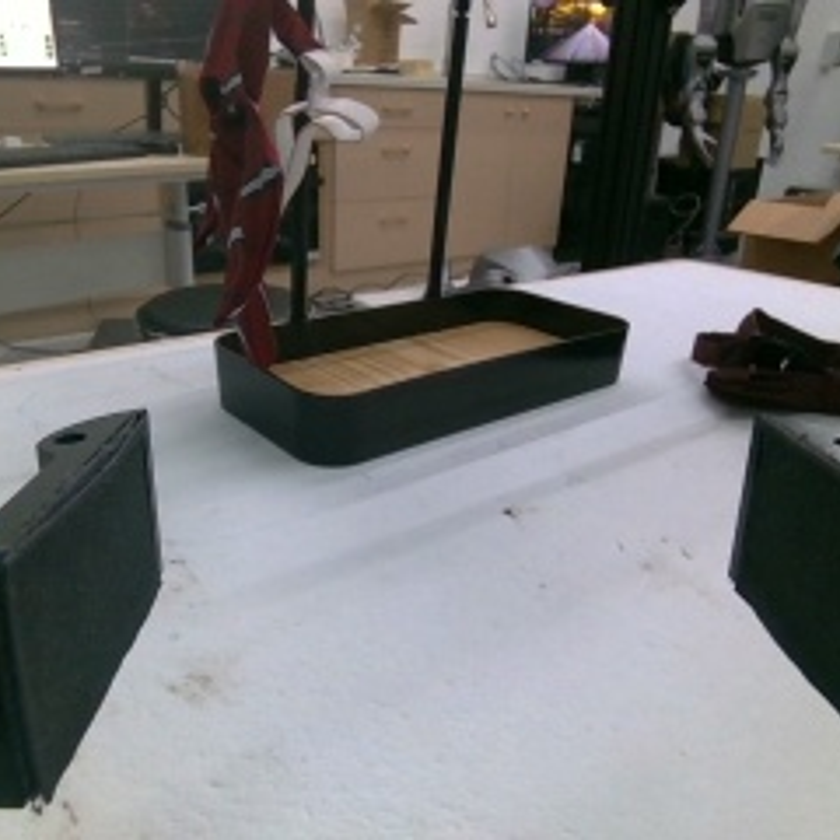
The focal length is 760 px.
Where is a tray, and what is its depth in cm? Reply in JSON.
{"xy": [488, 376], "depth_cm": 32.5}
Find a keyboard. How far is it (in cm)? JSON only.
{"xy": [68, 152], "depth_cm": 146.8}
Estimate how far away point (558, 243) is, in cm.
383.2
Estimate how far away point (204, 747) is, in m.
0.17
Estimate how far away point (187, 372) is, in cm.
38.9
